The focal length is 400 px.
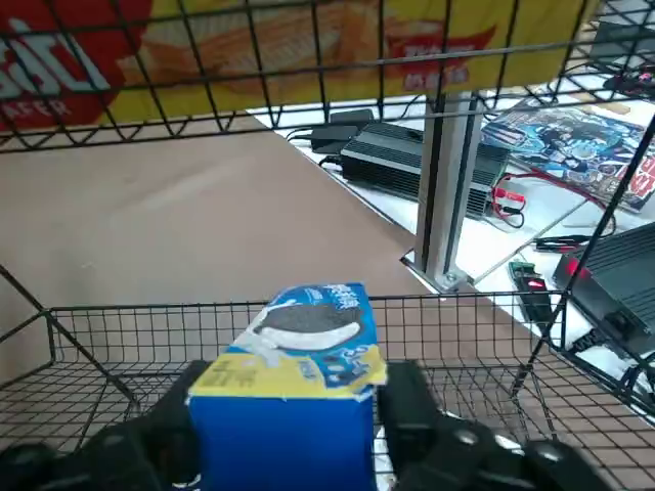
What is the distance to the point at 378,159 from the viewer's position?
2.085 feet

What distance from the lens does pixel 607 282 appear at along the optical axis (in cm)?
42.1

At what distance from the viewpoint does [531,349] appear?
437mm

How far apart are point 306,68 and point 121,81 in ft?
0.147

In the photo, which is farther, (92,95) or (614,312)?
(614,312)

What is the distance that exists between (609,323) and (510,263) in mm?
128

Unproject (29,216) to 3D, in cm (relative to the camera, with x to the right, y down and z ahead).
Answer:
(-53.4, -5.9, 69.5)

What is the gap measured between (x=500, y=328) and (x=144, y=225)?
0.551 metres

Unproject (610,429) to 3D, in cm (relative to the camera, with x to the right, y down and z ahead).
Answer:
(26.0, 16.7, 36.5)

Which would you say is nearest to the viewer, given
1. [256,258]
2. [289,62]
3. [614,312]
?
[289,62]

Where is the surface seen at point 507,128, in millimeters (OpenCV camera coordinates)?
(322, -222, 719)

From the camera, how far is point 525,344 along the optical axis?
0.438 metres

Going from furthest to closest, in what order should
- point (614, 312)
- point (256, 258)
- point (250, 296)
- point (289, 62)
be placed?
point (256, 258) > point (250, 296) > point (614, 312) > point (289, 62)

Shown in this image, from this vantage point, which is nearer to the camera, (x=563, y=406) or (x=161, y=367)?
(x=563, y=406)

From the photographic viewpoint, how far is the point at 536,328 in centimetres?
45.3

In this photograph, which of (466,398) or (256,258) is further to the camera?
(256,258)

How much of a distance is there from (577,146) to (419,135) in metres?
0.269

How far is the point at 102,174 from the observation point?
2.524ft

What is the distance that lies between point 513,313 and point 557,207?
0.745 ft

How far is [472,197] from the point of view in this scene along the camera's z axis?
1.873ft

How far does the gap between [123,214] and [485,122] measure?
0.684 m

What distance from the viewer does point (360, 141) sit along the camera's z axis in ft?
2.214

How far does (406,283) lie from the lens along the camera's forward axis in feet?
1.671
